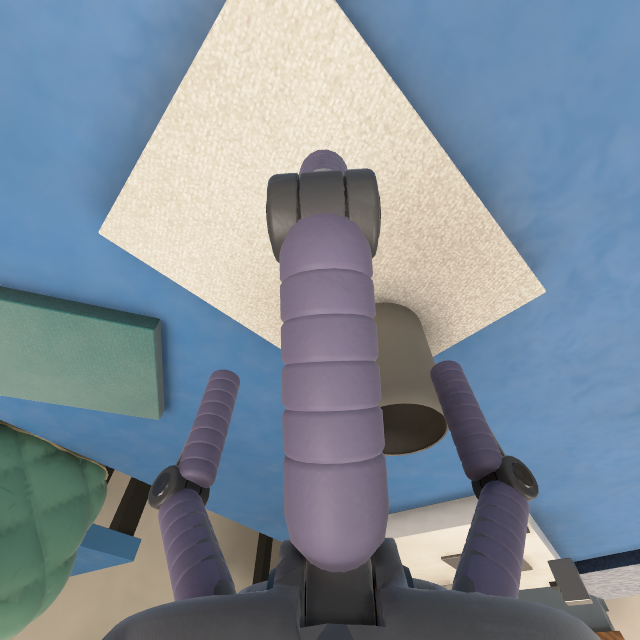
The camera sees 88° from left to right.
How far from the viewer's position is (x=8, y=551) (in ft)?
1.521

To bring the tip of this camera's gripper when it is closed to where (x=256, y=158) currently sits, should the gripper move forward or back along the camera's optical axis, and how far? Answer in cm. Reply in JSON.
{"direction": "forward", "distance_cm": 9.6}

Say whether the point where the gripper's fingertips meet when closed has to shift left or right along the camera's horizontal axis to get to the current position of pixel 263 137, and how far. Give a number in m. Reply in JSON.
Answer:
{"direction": "left", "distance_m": 0.043}

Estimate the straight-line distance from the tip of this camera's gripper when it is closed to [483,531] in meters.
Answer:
0.081

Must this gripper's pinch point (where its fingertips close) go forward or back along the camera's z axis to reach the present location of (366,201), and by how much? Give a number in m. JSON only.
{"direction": "back", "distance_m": 0.087}

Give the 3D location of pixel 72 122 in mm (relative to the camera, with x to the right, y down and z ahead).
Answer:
(-183, -146, 242)

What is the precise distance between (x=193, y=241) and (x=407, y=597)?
0.278 m

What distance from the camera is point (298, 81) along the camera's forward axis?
20.0 centimetres

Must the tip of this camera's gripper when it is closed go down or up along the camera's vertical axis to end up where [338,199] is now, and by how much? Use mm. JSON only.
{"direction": "up", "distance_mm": 18}

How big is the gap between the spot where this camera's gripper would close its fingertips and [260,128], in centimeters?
16.0

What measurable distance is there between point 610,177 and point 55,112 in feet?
1.402

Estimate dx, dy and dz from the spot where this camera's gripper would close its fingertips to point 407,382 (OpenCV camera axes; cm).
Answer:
(5.8, 4.3, 10.3)

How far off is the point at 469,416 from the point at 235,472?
0.586 meters

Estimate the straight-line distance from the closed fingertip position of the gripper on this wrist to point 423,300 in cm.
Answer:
19.9

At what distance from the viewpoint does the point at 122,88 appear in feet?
0.749

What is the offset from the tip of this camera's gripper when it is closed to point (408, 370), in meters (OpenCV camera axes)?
(0.061, 0.036, 0.112)

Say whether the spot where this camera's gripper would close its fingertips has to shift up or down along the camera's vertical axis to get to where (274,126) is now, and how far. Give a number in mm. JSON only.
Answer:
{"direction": "up", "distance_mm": 129}

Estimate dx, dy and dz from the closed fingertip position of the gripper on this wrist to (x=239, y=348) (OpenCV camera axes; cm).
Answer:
(-10.2, 3.3, 26.3)

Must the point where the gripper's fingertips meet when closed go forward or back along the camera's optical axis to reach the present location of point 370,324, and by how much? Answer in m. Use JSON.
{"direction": "back", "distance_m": 0.089}

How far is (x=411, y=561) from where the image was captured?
0.799 m
